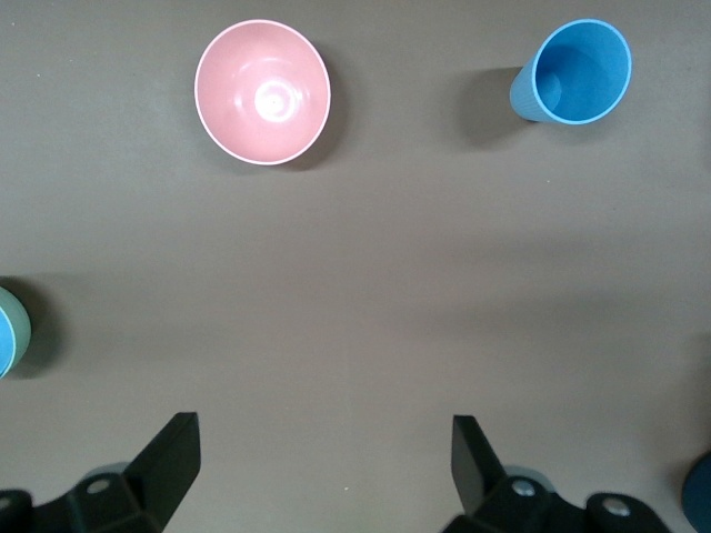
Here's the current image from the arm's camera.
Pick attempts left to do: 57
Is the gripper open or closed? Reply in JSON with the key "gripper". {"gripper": "open"}
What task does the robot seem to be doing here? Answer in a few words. Probably handling or sorting tableware
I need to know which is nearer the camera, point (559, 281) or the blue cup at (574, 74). blue cup at (574, 74)
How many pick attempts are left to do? 57 pick attempts
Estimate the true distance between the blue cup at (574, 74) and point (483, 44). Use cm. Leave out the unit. 9.8
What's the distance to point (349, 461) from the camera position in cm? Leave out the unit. 57.2
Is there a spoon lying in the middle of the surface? No, the middle of the surface is empty.
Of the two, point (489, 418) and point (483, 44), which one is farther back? point (489, 418)
